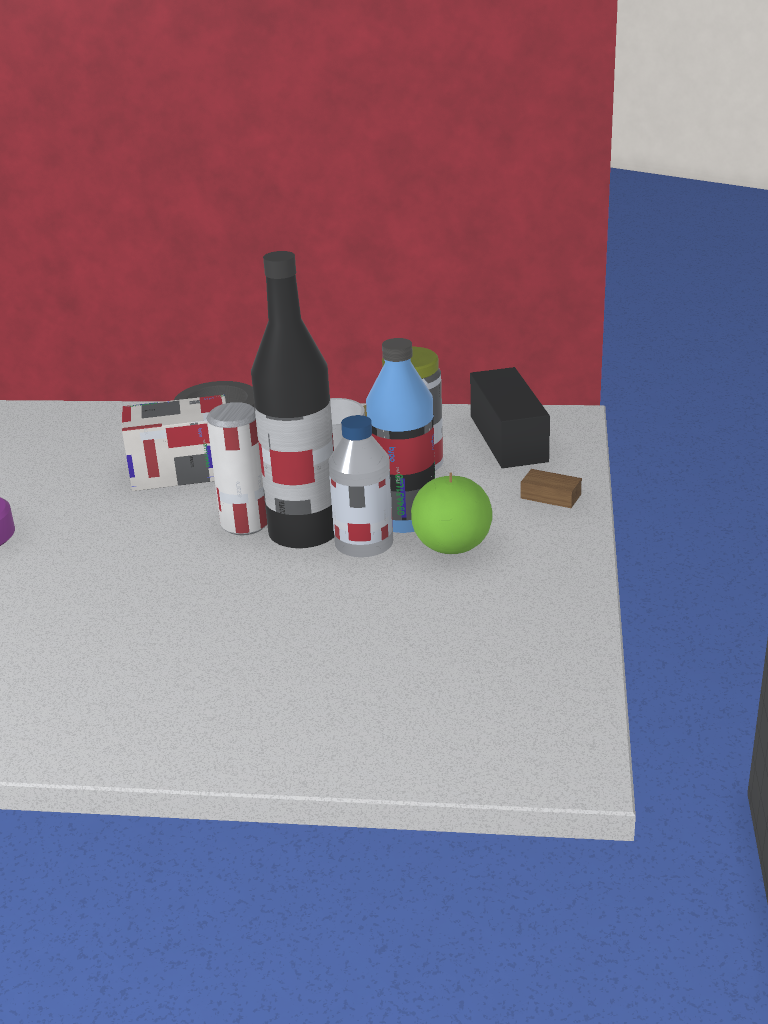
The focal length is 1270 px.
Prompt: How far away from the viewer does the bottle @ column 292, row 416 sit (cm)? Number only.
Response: 124

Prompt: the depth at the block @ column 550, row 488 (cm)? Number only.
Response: 136

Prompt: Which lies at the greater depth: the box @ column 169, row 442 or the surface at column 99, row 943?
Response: surface at column 99, row 943

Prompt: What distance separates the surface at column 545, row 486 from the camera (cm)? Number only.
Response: 136

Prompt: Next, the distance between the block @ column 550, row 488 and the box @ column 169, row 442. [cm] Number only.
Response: 42

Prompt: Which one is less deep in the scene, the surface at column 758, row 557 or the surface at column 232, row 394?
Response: surface at column 232, row 394

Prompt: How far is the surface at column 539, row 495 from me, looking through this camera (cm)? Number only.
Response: 137

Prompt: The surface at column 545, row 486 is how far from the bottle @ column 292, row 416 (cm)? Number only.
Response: 30

